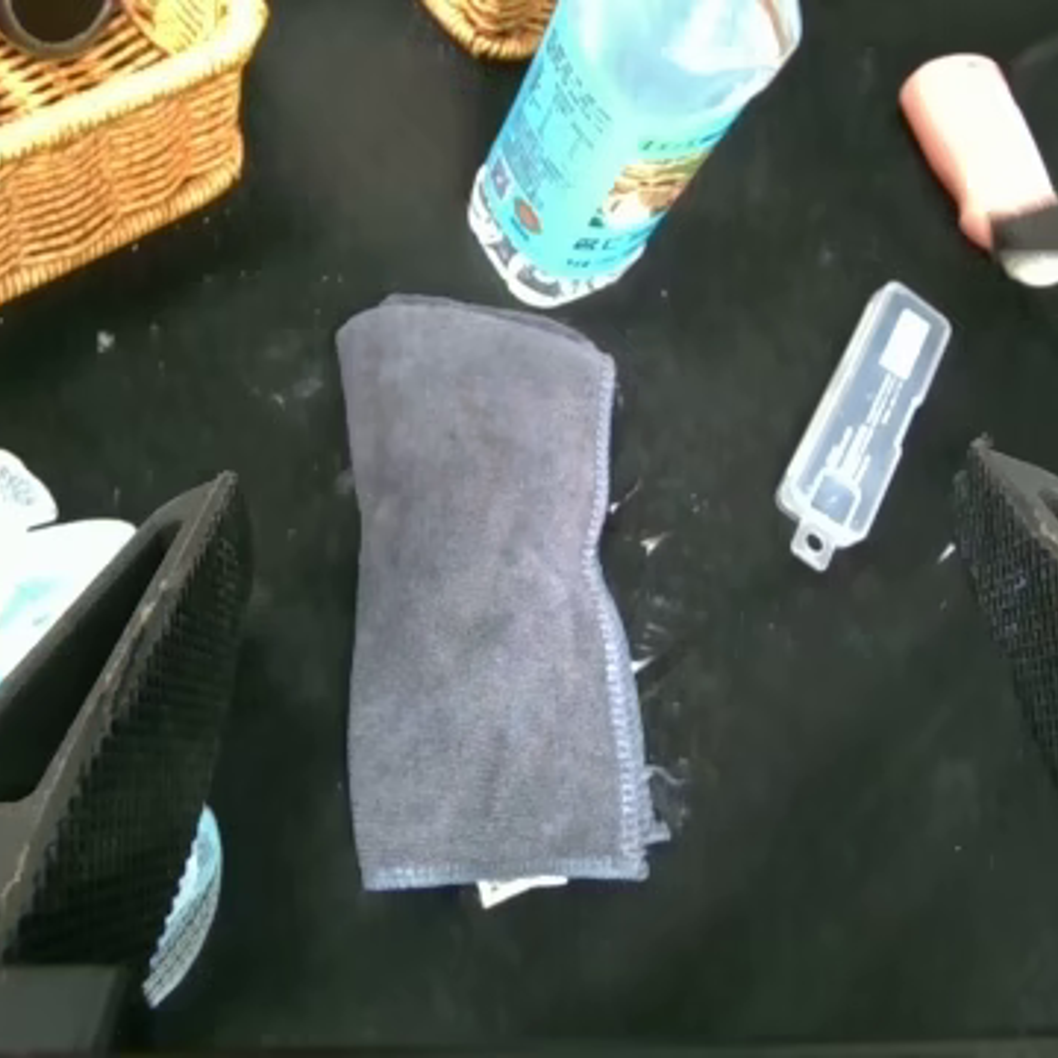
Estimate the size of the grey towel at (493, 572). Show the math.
Actual size: about 17.2 cm
Edge pixels: (481, 308), (508, 878)
Apparent size = sqrt((508 - 481)^2 + (878 - 308)^2) = 571 px
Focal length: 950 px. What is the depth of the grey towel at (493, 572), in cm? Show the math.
Depth = focal length * actual size / apparent size = 950 * 17.2 / 571 = 28.6 cm
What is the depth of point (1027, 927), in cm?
33.3
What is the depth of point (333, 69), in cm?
36.8
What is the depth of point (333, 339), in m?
0.33
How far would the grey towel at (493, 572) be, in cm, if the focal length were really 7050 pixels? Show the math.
Depth = focal length * actual size / apparent size = 7050 * 17.2 / 571 = 212.4 cm
